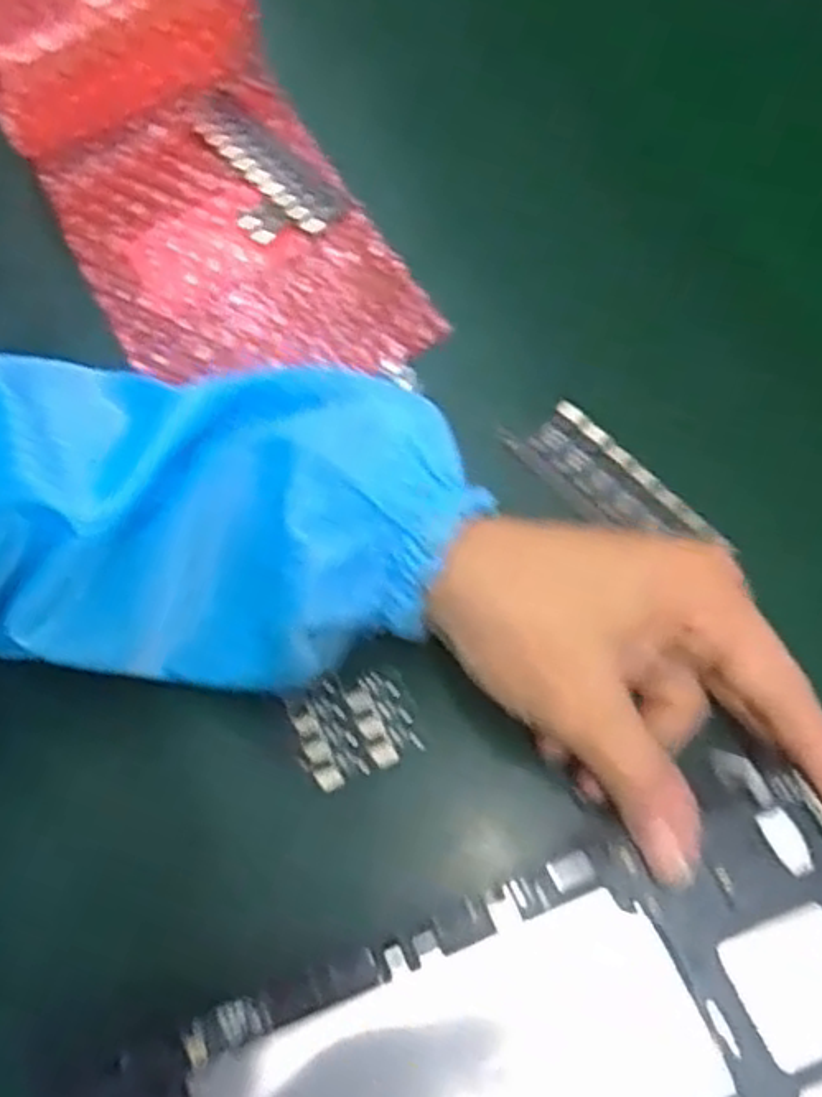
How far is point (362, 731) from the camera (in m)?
0.333
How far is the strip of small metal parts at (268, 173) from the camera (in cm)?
45.0
